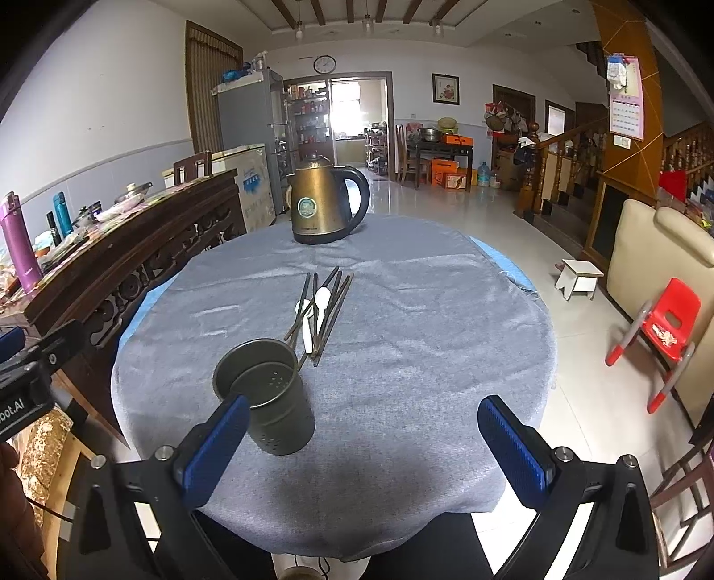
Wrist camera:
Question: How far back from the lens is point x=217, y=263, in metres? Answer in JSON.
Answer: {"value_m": 0.628}

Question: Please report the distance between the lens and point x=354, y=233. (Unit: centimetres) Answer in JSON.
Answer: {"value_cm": 71.0}

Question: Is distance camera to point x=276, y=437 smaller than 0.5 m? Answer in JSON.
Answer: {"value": true}

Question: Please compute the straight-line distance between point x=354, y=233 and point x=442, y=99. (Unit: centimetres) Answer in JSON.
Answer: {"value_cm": 460.0}

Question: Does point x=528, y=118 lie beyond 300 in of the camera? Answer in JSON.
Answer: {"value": false}

